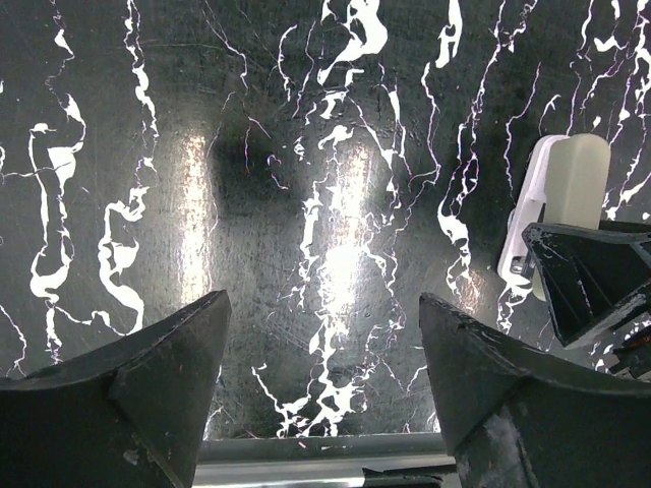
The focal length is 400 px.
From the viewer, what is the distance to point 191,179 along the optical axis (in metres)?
0.236

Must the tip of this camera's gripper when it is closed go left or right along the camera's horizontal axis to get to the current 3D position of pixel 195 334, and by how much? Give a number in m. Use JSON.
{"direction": "left", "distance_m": 0.035}

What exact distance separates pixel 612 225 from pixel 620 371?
0.336 ft

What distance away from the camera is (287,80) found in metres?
0.229

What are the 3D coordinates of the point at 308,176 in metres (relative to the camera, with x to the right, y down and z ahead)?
(-0.011, -0.044, 0.247)

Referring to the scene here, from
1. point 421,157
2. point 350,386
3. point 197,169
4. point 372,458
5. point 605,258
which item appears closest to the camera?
point 605,258

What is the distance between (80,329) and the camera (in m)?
0.251

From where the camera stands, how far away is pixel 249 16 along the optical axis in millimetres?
216

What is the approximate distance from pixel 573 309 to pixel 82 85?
29.0 cm

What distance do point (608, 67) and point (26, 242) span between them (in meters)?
0.382

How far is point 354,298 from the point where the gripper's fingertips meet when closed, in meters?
0.132

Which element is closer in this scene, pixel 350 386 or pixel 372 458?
pixel 350 386

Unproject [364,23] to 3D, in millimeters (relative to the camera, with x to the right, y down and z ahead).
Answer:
(22, -129, 227)

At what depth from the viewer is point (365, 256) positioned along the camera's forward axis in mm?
270

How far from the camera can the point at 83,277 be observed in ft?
0.794

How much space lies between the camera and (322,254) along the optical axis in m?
0.264

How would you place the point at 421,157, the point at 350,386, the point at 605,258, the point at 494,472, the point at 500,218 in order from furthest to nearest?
the point at 350,386, the point at 500,218, the point at 421,157, the point at 605,258, the point at 494,472

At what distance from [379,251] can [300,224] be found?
5.8 centimetres

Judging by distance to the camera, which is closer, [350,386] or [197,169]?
[197,169]

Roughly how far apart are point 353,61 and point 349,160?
0.057 metres

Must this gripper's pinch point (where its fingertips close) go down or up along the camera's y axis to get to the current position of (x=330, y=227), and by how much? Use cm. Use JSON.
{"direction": "up", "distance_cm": 3.3}

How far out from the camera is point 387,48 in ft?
0.763

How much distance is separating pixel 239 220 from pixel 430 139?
132mm

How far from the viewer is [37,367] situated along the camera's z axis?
25.3 centimetres

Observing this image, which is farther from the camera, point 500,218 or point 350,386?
point 350,386

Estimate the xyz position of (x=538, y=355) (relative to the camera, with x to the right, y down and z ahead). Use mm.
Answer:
(47, 24, 88)

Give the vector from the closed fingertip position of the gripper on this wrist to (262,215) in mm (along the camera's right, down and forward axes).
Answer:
(-38, -40, 100)
